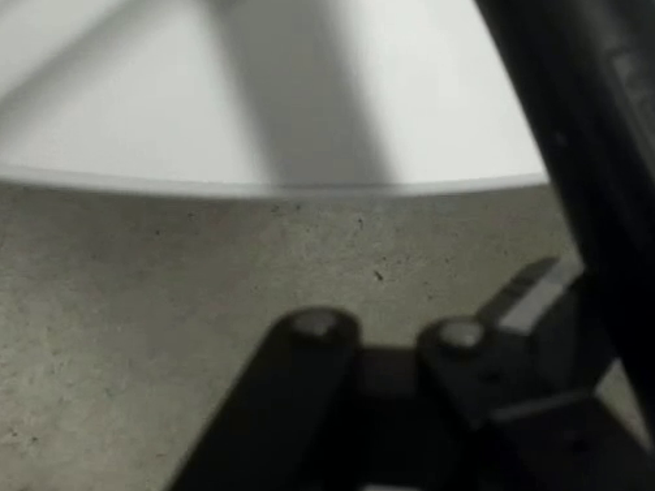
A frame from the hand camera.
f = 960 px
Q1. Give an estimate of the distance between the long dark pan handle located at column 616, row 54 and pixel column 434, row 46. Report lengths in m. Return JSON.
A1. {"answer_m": 0.089}

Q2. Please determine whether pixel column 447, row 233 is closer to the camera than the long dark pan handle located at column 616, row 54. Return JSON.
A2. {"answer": false}

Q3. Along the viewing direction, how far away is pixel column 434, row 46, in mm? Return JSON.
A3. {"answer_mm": 209}

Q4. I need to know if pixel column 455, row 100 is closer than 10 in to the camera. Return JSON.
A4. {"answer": true}

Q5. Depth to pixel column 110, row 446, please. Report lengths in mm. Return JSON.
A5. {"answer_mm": 906}

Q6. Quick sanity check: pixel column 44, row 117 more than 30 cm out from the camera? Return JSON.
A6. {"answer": false}

